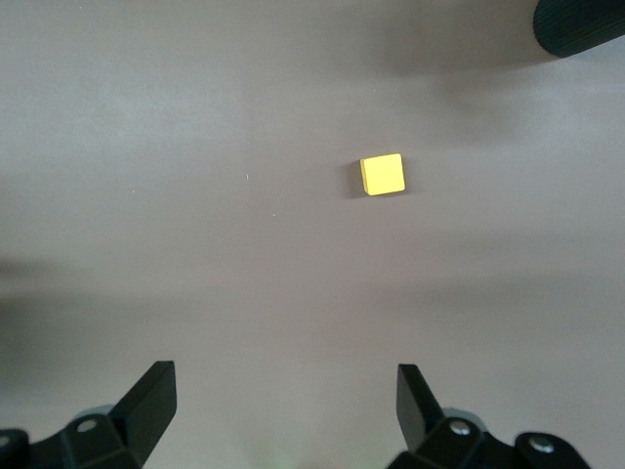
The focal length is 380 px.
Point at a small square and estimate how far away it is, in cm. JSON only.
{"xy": [381, 175], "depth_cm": 50.5}
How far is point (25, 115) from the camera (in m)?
0.543
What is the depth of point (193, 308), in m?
0.599
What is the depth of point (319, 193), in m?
0.561
